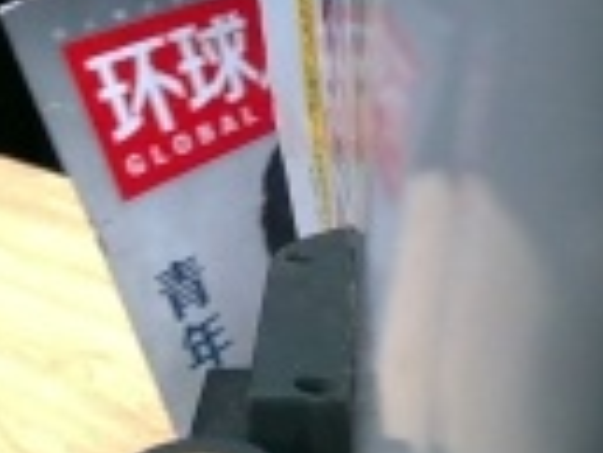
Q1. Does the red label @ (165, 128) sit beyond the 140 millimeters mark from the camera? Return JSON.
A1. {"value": true}

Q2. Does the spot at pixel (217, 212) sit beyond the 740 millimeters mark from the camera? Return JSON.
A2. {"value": false}

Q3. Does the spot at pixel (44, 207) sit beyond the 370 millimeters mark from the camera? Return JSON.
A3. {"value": true}

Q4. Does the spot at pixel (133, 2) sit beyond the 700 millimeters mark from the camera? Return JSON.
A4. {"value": false}

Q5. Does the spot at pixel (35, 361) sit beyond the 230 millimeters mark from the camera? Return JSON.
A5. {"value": true}

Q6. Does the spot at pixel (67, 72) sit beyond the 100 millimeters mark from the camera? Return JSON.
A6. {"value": true}

